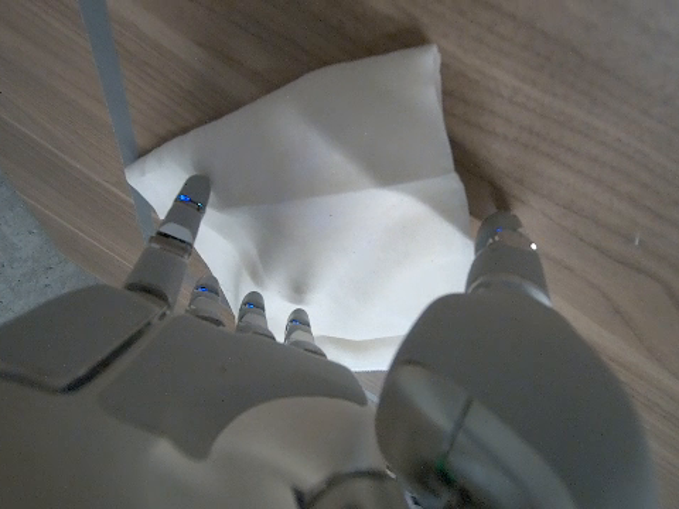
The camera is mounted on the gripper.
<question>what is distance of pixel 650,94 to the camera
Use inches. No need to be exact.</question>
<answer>about 4in</answer>
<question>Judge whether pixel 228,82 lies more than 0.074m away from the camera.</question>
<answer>yes</answer>
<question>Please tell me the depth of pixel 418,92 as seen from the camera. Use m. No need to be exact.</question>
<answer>about 0.11m</answer>
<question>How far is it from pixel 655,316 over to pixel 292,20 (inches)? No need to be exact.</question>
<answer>about 8in</answer>
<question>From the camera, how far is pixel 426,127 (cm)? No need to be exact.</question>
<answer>about 12cm</answer>
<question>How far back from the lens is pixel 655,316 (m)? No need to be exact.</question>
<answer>about 0.15m</answer>
